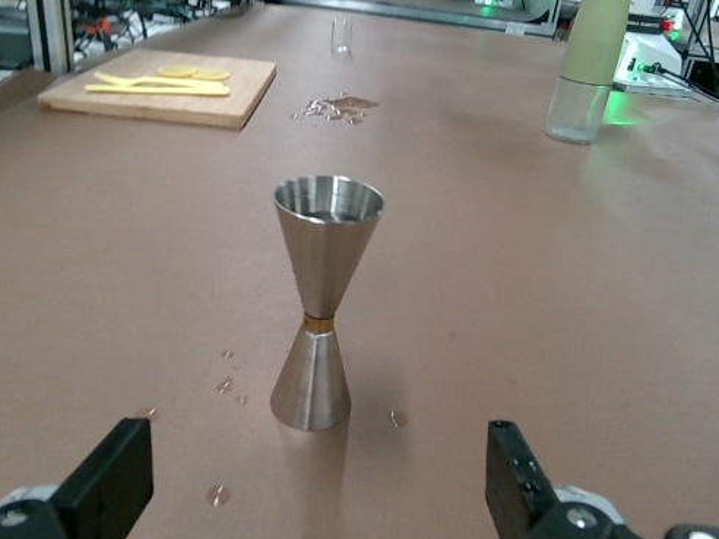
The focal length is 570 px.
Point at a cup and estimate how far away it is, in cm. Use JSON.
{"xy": [344, 41], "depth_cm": 127.4}
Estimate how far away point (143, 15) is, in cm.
138.0
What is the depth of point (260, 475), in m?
0.246
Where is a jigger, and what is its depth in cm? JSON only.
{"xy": [320, 262], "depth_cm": 24.0}
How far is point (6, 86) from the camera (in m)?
0.706
